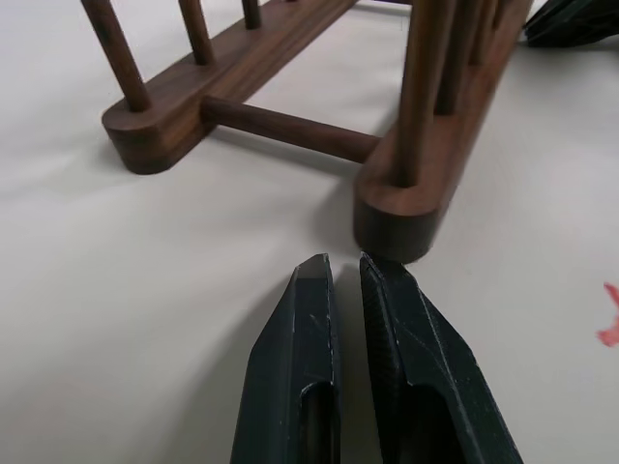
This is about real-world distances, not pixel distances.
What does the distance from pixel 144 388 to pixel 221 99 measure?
0.320ft

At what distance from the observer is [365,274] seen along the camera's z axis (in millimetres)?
93

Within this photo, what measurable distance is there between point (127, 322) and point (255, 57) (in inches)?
4.68

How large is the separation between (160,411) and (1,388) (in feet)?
0.123

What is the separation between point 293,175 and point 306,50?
0.334 feet

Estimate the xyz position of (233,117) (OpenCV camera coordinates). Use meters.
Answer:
(-0.027, -0.040, 0.132)

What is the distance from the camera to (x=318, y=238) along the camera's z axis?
111 millimetres

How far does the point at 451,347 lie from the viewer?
65 millimetres

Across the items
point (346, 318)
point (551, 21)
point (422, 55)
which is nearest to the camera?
point (422, 55)

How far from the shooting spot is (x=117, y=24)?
11.1 centimetres

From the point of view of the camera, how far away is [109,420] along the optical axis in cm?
7.9

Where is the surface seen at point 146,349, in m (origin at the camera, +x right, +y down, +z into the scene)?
(-0.039, 0.027, 0.090)

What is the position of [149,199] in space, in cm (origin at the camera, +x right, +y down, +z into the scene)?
(-5.2, -1.1, 12.3)

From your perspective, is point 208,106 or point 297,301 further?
point 208,106

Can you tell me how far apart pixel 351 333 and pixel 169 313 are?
46 mm

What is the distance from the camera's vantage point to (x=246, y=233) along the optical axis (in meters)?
0.112

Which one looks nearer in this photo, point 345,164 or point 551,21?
point 345,164

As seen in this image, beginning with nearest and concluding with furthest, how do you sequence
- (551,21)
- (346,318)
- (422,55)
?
(422,55) → (346,318) → (551,21)

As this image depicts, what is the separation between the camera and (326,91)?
17.0 cm

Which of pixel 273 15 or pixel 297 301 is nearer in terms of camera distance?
pixel 297 301

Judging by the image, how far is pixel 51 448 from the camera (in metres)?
0.076

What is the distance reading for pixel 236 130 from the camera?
14.5 cm

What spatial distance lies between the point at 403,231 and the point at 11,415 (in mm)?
96
